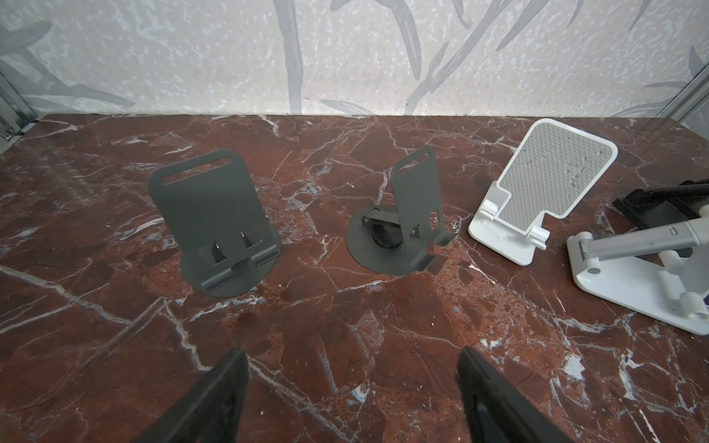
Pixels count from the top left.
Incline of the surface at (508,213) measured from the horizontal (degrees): 72
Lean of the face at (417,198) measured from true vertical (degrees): 31
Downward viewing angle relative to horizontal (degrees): 49
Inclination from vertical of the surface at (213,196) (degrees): 26
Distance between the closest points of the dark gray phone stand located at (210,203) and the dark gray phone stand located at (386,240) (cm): 7
